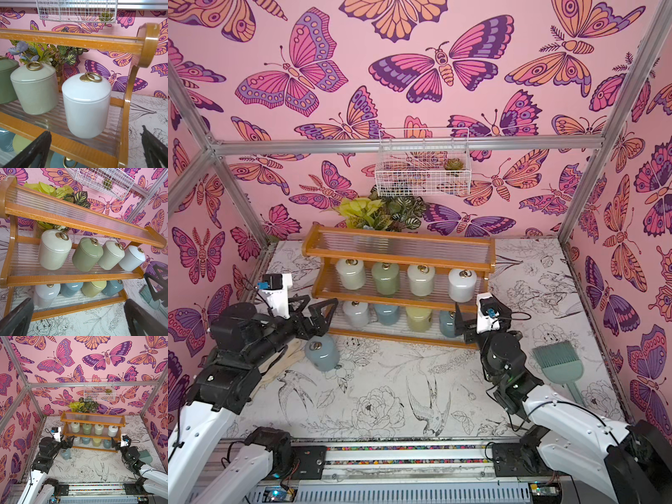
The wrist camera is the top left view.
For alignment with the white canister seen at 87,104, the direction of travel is left.
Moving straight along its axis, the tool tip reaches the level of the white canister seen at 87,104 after 34 millimetres.
